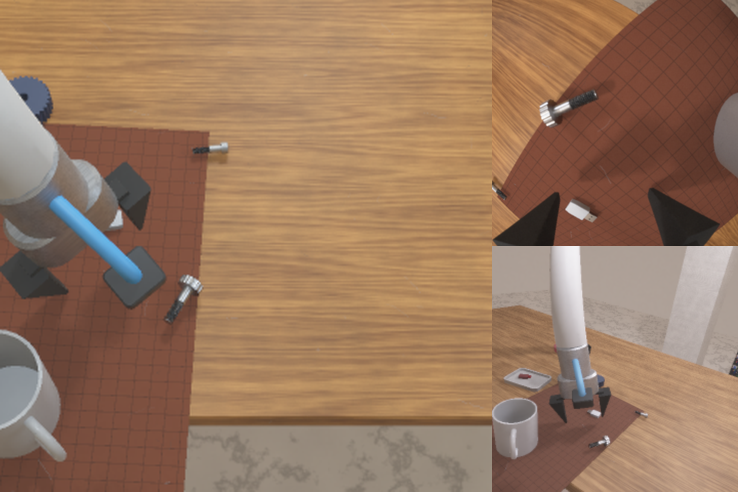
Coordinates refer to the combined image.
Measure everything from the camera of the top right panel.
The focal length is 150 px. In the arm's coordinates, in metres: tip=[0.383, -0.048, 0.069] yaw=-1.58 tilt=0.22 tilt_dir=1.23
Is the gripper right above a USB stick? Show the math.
USB stick: pixel (580, 211)
Going straight down, the gripper lands at: (606, 188)
Error right in the picture ≈ -0.027 m
Error up in the picture ≈ -0.029 m
Picture right, in the arm's axes = (cos(yaw), sin(yaw)) = (cos(-1.58), sin(-1.58)) = (-0.009, -1.000)
Picture up, in the arm's axes = (-sin(yaw), cos(yaw)) = (1.000, -0.009)
Move = error right × picture right + error up × picture up = -0.027 × (-0.009, -1.000) + (-0.029) × (1.000, -0.009) = (-0.029, 0.027) m
Target = tip + move = (0.383, -0.048) + (-0.029, 0.027) = (0.354, -0.021) m
Length of the move = √((-0.029)² + 0.027²) = 0.040 m
Lined up (within 0.02 m)? 0.040 ≥ 0.02, so no
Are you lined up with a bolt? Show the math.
Bolt: pixel (570, 104)
Going straight down, the gripper lands at: (606, 188)
Error right in the picture ≈ -0.026 m
Error up in the picture ≈ 0.086 m
Picture right, in the arm's axes = (cos(yaw), sin(yaw)) = (cos(-1.58), sin(-1.58)) = (-0.009, -1.000)
Picture up, in the arm's axes = (-sin(yaw), cos(yaw)) = (1.000, -0.009)
Move = error right × picture right + error up × picture up = -0.026 × (-0.009, -1.000) + 0.086 × (1.000, -0.009) = (0.086, 0.025) m
Target = tip + move = (0.383, -0.048) + (0.086, 0.025) = (0.469, -0.023) m
Length of the move = √(0.086² + 0.025²) = 0.090 m
Lined up (within 0.02 m)? 0.090 ≥ 0.02, so no
